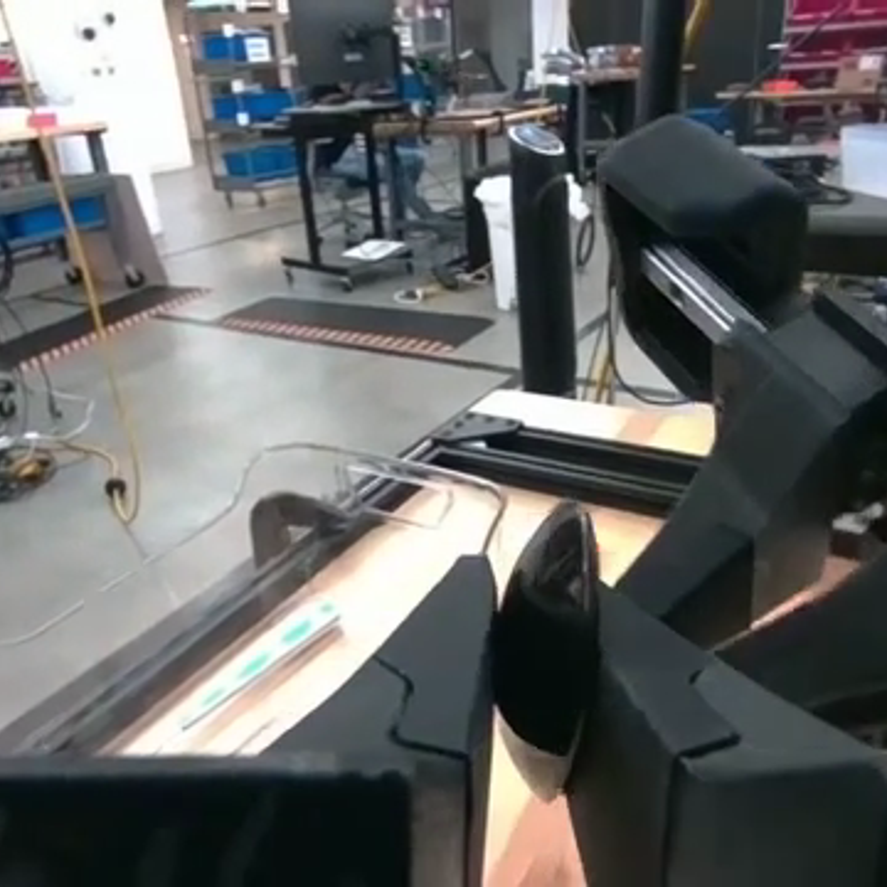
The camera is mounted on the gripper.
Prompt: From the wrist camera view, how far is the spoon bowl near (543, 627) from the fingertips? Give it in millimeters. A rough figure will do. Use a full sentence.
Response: Distance from the claw tips to the spoon bowl near (543, 627) is estimated at 21 mm.

